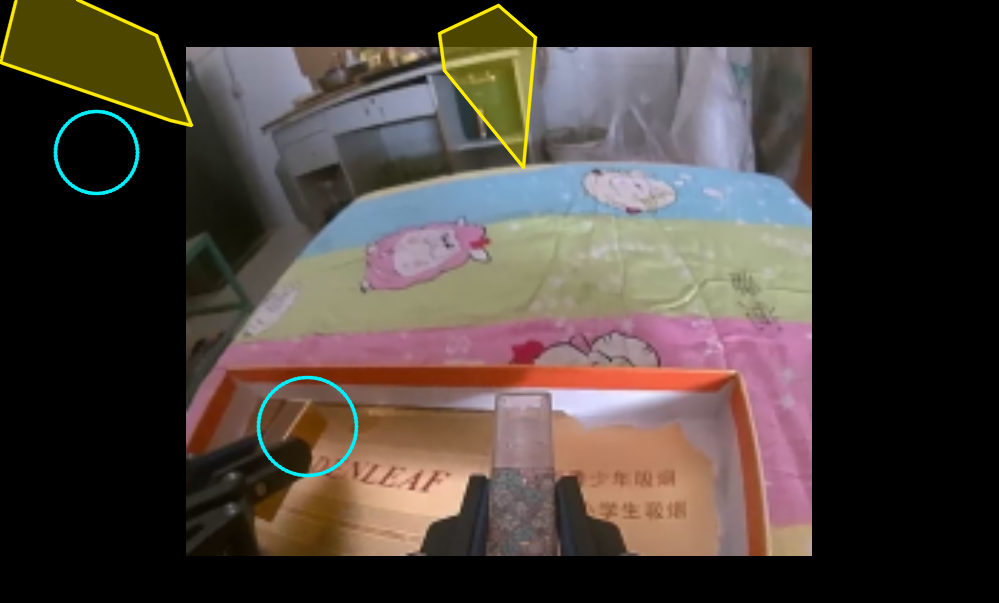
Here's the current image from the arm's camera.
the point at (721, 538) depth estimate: 11.4 centimetres
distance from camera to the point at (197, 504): 8.6 centimetres
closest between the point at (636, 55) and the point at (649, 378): The point at (649, 378)
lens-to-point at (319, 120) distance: 147.7 centimetres
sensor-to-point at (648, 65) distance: 146.7 centimetres
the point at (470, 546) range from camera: 7.6 centimetres
